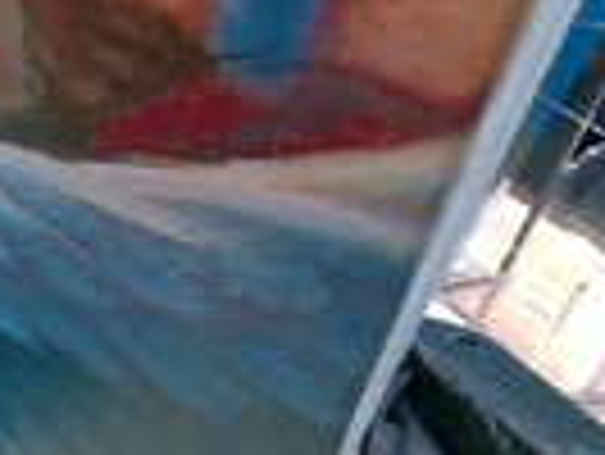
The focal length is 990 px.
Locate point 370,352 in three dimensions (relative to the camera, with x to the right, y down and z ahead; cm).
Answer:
(0.4, 0.9, 7.2)

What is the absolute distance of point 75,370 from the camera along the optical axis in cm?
8.2

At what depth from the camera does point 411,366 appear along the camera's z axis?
93 mm

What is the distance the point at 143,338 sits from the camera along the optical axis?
8.0 centimetres

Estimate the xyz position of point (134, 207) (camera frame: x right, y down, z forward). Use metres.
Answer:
(-0.015, -0.002, 0.090)

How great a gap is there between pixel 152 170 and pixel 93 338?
0.017 meters

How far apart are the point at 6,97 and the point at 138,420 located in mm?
34

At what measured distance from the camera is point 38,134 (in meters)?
0.092

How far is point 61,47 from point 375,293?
38 mm

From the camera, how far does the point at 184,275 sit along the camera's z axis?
0.090 meters

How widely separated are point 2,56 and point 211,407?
39 millimetres

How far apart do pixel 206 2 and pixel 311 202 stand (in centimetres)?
1.8

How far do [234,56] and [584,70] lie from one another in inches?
15.02

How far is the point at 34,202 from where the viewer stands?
0.095 m

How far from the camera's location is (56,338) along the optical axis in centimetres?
8.2

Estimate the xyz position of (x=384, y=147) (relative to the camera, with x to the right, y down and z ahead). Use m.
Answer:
(0.006, -0.006, 0.080)

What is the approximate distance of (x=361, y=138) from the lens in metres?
0.080

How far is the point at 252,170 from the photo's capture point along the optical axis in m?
0.085
